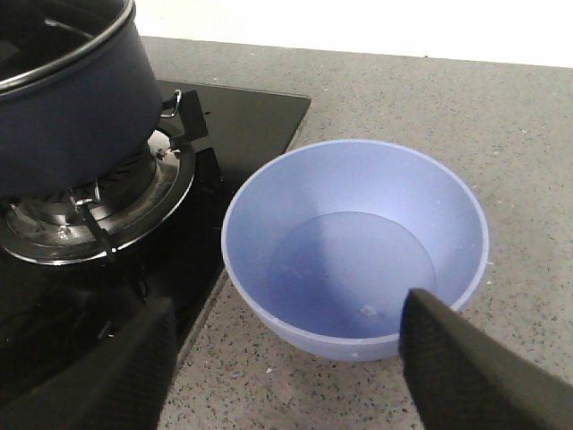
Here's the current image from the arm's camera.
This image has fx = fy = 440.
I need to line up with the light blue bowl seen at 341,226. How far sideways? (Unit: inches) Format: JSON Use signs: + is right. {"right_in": 1.6}
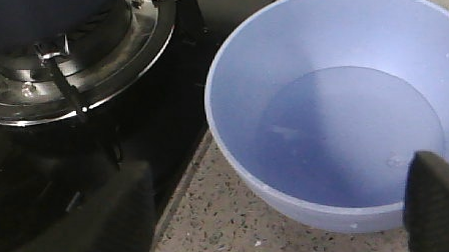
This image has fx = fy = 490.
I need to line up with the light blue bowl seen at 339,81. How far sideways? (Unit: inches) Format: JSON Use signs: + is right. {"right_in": 1.6}
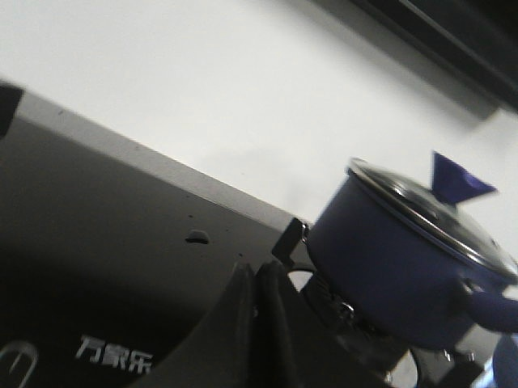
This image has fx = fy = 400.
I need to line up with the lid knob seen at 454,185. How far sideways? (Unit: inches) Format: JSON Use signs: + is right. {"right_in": 6.3}
